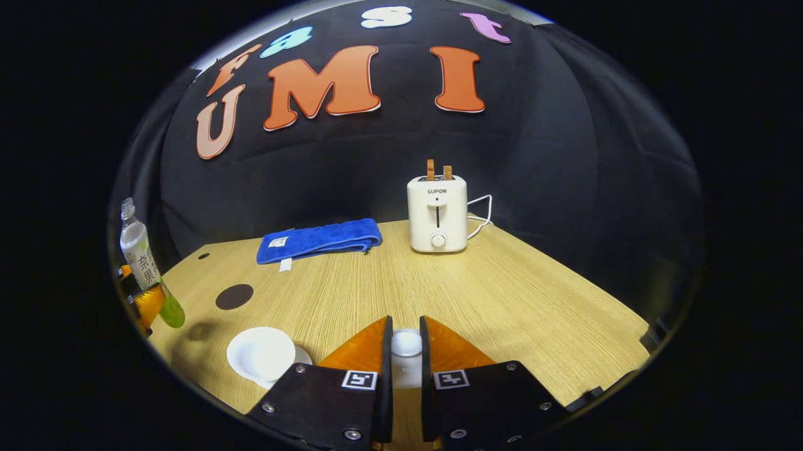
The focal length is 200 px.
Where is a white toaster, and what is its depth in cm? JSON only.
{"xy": [436, 196], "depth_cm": 38.4}
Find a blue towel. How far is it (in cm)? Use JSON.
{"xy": [355, 235], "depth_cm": 50.7}
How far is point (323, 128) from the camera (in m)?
0.49
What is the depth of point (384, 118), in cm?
50.2
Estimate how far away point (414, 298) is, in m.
0.29
